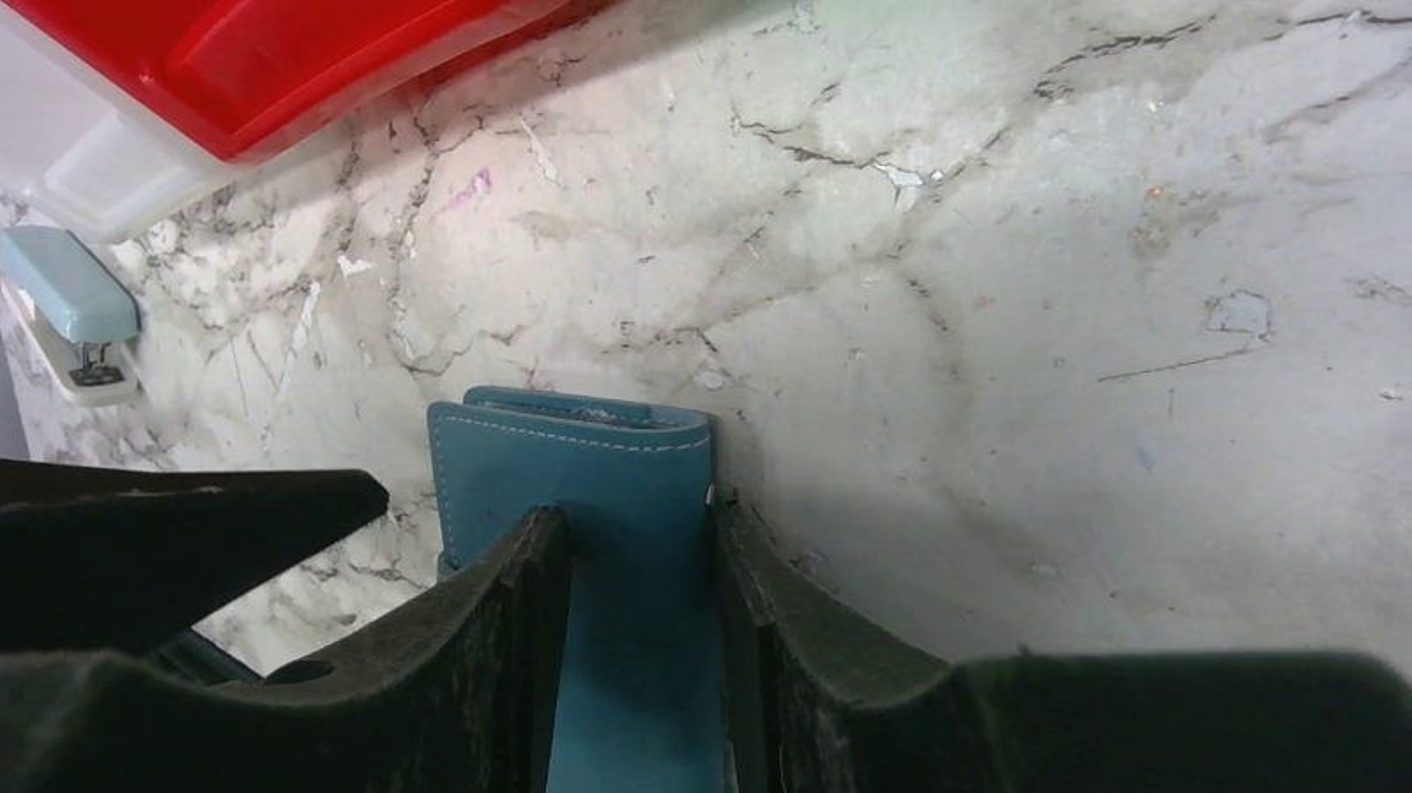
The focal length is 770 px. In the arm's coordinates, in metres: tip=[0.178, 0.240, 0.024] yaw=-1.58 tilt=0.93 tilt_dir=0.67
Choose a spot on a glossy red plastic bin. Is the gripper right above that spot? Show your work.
Glossy red plastic bin: at (248, 69)
Going straight down, the gripper lands at: (640, 525)
Error right in the image ≈ -0.081 m
Error up in the image ≈ 0.092 m
Image right, in the arm's axes = (cos(yaw), sin(yaw)) = (cos(-1.58), sin(-1.58)) = (-0.009, -1.000)
Image up, in the arm's axes = (-sin(yaw), cos(yaw)) = (1.000, -0.009)
Move = error right * image right + error up * image up = -0.081 * (-0.009, -1.000) + 0.092 * (1.000, -0.009) = (0.093, 0.080) m
Goal = tip + move = (0.178, 0.240) + (0.093, 0.080) = (0.271, 0.320) m
Distance to move = sqrt(0.093^2 + 0.080^2) = 0.123 m
Lined up (within 0.02 m)? 0.123 >= 0.02, so no
